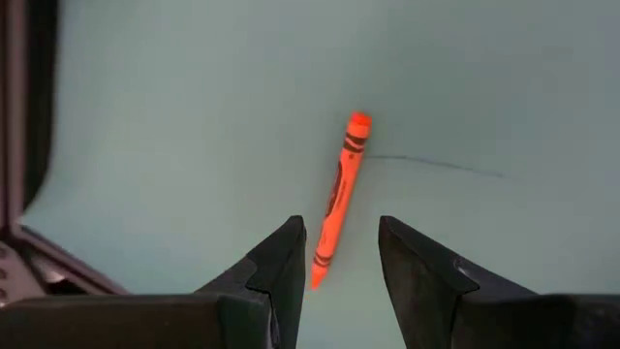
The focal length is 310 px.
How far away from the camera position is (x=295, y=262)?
0.266 feet

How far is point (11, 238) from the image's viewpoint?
203 mm

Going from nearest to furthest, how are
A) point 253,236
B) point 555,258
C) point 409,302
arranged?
point 409,302 → point 555,258 → point 253,236

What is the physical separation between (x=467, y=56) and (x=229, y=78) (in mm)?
99

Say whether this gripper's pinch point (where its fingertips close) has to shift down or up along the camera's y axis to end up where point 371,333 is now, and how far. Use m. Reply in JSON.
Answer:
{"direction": "down", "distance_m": 0.066}

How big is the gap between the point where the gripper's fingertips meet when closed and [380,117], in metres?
0.052

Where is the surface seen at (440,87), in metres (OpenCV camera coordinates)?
(0.049, -0.034, 0.121)

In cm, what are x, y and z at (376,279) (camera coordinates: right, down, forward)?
(3.2, 5.2, 15.7)

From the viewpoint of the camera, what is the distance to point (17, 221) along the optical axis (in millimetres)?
204

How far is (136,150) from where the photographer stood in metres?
0.168

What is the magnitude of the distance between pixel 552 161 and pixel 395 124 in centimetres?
6.1

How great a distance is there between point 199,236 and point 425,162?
127 millimetres

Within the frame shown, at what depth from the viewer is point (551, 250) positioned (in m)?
0.131

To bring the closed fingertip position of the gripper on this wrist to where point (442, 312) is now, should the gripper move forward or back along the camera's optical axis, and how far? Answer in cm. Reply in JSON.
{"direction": "back", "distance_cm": 4.6}

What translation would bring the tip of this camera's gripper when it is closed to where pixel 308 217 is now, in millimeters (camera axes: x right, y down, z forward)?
(-12, 1, 46)

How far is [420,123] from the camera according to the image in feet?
0.419

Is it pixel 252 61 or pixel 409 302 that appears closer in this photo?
pixel 409 302

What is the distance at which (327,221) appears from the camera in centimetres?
15.0

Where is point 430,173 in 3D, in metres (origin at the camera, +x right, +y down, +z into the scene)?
(0.050, -0.001, 0.133)

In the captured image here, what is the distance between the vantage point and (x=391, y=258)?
0.091 m

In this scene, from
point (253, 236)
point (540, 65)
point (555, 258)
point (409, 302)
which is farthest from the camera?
point (253, 236)

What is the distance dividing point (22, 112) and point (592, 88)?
26.0 centimetres

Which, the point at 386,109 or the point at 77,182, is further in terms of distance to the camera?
the point at 77,182

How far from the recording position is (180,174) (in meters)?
0.166

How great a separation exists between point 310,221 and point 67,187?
154 mm

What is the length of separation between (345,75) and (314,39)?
19 millimetres
